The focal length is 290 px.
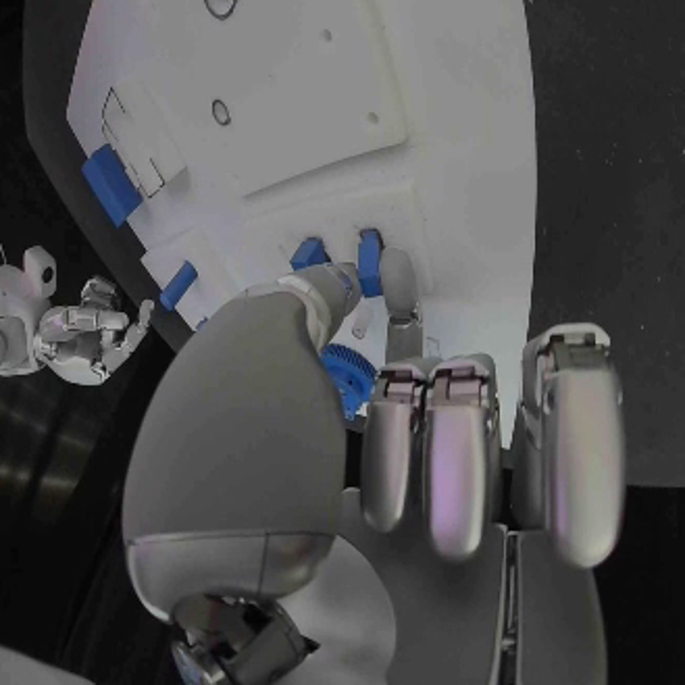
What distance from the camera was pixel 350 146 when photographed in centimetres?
10.6

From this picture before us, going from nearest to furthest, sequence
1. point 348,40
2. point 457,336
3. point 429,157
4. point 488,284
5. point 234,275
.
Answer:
point 348,40 < point 429,157 < point 488,284 < point 457,336 < point 234,275

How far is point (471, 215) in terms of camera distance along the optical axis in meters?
0.110

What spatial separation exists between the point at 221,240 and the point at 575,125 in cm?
22.5

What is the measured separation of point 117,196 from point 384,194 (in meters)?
0.232

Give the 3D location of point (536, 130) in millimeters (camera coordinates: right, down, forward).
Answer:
(73, -64, 79)

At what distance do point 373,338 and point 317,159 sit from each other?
0.374 feet

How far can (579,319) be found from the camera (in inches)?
4.55

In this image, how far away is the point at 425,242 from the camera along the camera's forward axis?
0.127 meters

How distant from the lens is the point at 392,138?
3.80 inches

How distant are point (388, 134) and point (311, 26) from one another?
4.5 centimetres

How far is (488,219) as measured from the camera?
107 millimetres

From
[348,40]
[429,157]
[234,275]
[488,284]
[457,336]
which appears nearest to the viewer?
[348,40]

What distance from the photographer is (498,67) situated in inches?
2.66

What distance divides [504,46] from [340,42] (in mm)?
57

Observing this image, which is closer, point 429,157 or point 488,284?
point 429,157

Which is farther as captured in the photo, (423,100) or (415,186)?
(415,186)

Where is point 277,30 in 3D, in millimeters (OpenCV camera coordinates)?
(-27, -97, 82)

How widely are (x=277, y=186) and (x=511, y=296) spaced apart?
134mm

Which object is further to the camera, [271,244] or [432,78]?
[271,244]

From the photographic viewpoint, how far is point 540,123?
7.6 cm

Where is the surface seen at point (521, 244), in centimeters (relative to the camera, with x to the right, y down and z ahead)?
(7.9, -3.4, 10.6)

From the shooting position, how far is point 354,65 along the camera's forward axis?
83mm
